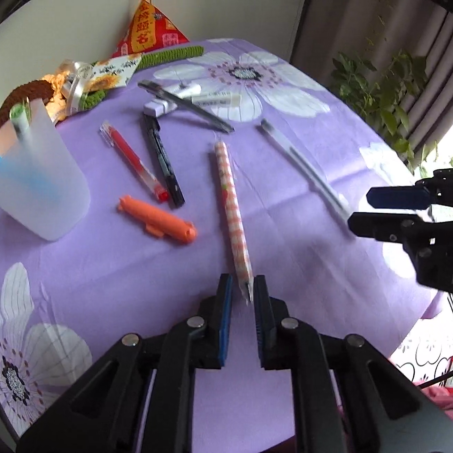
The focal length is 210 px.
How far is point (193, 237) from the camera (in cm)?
14.0
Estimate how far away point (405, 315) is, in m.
0.135
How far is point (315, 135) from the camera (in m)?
0.209
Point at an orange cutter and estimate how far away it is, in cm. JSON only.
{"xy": [157, 223], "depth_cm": 13.8}
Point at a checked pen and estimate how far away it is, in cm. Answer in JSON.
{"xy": [232, 209], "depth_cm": 15.3}
